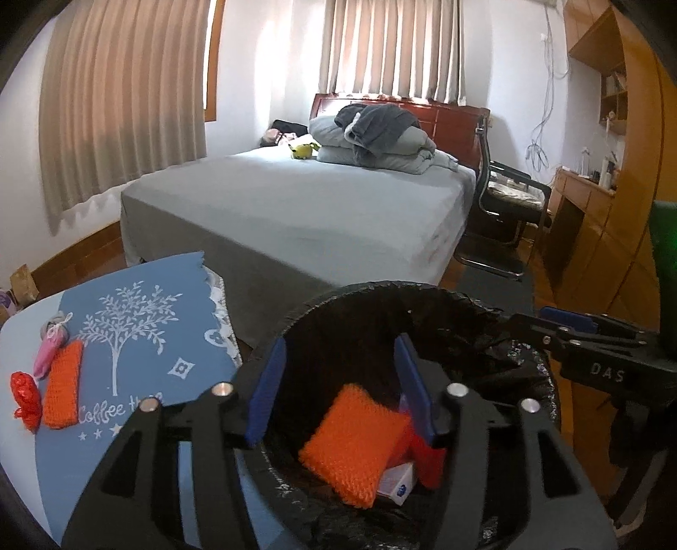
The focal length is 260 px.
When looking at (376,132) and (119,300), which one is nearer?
(119,300)

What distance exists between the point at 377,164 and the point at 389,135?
0.19m

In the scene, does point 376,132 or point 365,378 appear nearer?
point 365,378

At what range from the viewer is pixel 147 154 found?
1460 millimetres

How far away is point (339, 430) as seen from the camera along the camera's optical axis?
245 mm

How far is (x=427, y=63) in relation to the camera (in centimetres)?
162.3

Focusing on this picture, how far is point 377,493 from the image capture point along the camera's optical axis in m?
0.24

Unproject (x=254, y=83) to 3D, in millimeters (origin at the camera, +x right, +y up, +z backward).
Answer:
(-955, 2127, -2141)

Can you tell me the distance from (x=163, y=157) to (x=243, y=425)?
7.718 feet

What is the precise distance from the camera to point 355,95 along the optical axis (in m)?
2.15

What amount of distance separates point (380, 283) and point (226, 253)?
0.50 metres

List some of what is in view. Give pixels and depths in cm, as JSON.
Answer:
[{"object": "red cloth", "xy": [427, 461], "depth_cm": 24.5}, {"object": "black chair", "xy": [503, 212], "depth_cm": 126.9}, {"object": "grey bed", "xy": [305, 202], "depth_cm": 80.0}, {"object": "black-lined trash bin", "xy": [339, 305], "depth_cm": 32.3}, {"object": "small white box", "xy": [397, 482], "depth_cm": 24.1}, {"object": "blue table mat", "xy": [138, 339], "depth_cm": 25.1}]

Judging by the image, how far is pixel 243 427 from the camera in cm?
6.1

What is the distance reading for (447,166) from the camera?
1688mm

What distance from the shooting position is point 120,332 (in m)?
0.25

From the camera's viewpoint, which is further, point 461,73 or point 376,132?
point 461,73

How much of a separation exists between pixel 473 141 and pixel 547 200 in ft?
3.35

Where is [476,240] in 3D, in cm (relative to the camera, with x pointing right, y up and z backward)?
(102.5, 28.8, -177.9)
